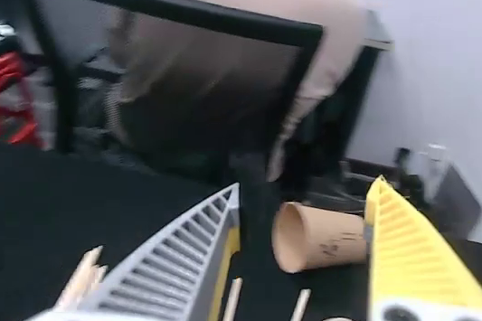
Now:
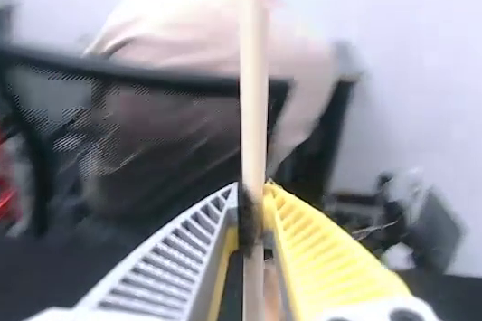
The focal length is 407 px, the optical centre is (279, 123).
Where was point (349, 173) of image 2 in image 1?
[368, 142]
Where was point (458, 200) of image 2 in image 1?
[480, 178]
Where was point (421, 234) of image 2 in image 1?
[439, 209]
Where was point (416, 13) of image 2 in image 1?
out of view
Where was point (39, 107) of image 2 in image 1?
[64, 28]
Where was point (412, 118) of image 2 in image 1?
[441, 91]
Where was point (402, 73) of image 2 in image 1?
[436, 44]
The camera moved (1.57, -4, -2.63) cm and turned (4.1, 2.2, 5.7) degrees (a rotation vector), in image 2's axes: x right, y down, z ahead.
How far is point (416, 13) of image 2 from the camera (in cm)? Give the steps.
Same point in image 1: out of view, so can't triangulate
Depth by eye ≈ 136.9 cm
